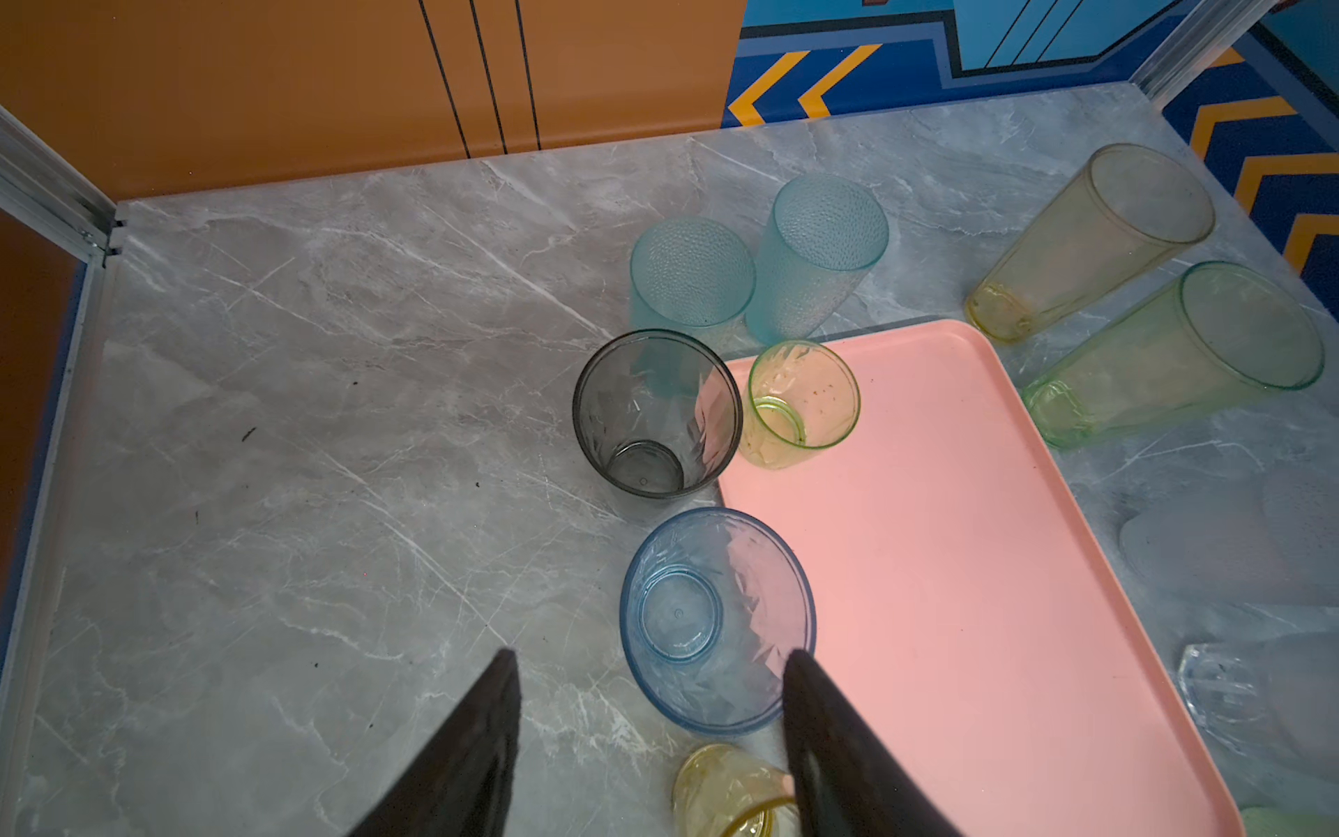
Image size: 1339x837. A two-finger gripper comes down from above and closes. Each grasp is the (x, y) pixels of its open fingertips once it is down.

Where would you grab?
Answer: [[568, 462], [739, 462]]

